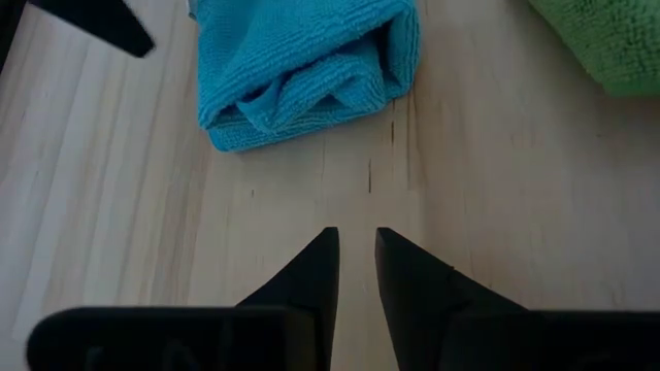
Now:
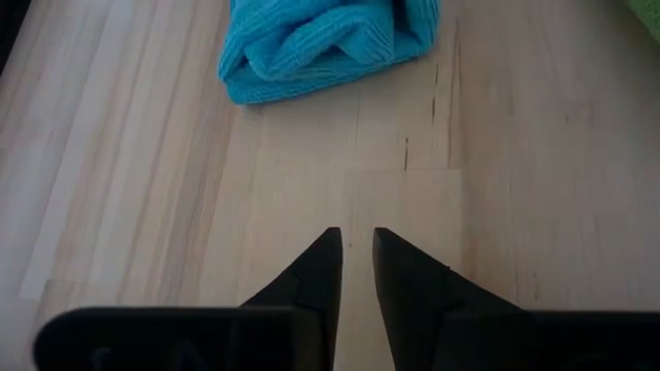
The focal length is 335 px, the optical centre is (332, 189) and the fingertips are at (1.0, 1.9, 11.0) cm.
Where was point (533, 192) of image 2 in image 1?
[485, 205]
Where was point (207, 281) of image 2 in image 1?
[195, 297]
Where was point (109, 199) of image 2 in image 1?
[97, 230]
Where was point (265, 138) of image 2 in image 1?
[244, 178]
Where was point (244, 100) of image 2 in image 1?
[229, 147]
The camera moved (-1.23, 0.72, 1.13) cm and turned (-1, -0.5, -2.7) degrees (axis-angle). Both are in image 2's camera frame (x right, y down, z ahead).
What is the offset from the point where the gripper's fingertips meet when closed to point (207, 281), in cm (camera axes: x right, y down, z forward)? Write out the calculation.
In image 1: (195, 297)
Lens distortion: small, but the point shifts too little to triangulate reliably
Depth by eye ≈ 15.6 cm
Right of the camera = (x - centre x) · depth / focal length = (207 - 332) · 15.6 / 335 = -5.8 cm
Down from the camera = (y - centre y) · depth / focal length = (281 - 189) · 15.6 / 335 = 4.3 cm
From the fingertips = (right, down, depth) - fingertips = (-5.8, 4.3, 15.6) - (1.0, 1.9, 11.0) = (-6.8, 2.4, 4.6) cm
If I closed now, would that point be between the fingertips? no
